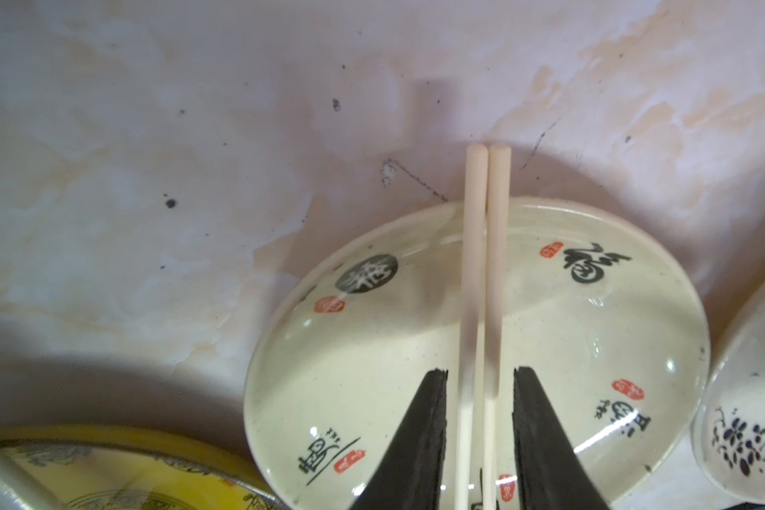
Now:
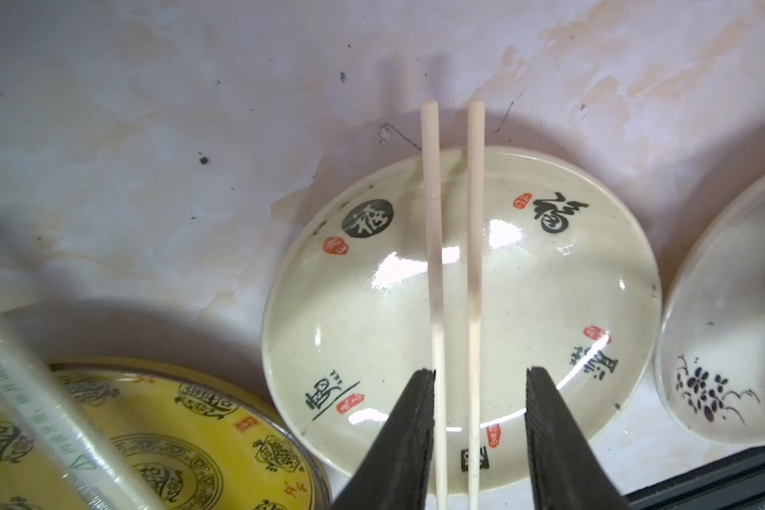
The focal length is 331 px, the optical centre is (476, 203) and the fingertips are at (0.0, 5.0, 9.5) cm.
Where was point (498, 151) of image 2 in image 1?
[526, 203]
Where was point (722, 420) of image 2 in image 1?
[759, 473]
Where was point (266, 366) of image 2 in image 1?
[250, 438]
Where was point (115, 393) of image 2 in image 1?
[86, 452]
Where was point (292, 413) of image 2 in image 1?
[282, 481]
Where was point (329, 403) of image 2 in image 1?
[326, 464]
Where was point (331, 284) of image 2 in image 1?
[325, 343]
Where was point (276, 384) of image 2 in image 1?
[263, 454]
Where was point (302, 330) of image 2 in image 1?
[292, 393]
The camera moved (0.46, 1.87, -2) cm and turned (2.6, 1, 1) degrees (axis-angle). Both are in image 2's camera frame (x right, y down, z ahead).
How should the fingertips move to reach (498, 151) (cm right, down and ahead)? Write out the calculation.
Match in image 1: (526, 203)
Lens distortion: small
Without the rotation = (526, 203) rotated by (-2.6, -1, -1) degrees = (520, 217)
Disparity in y = 217 − 151 = 66 px
Pixels from centre = 217 − 203 = 14 px
Depth = (focal length × move down − pixels from centre × move ahead) ÷ disparity = (331 × 1.87 − 14 × (-2)) ÷ 66 = (618.97 − (-28)) ÷ 66 = 646.97 ÷ 66 = 9.8 cm
Right of the camera = (x − centre x) × depth ÷ focal length = (498 − 476) × 9.8 ÷ 331 = 0.7 cm
Down from the camera = (y − centre y) × depth ÷ focal length = (151 − 203) × 9.8 ÷ 331 = -1.5 cm
Offset = (right, down, depth) − fingertips = (0.7, -1.5, 9.8) − (0.0, 5.0, 9.5) = (0.7, -6.5, 0.3) cm
Between the fingers? no
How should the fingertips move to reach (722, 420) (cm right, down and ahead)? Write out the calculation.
Match in image 1: (759, 473)
Lens distortion: small
Without the rotation = (759, 473) rotated by (-2.6, -1, -1) degrees = (765, 489)
Disparity in y = 489 − 420 = 69 px
Pixels from centre = 489 − 203 = 286 px
Depth = (focal length × move down − pixels from centre × move ahead) ÷ disparity = (331 × 1.87 − 286 × (-2)) ÷ 69 = (618.97 − (-572)) ÷ 69 = 1190.97 ÷ 69 = 17.3 cm
Right of the camera ≈ 12.9 cm
Down from the camera ≈ 10.7 cm
Offset = (right, down, depth) − fingertips = (12.9, 10.7, 17.3) − (0.0, 5.0, 9.5) = (12.9, 5.7, 7.8) cm
Between the fingers? no
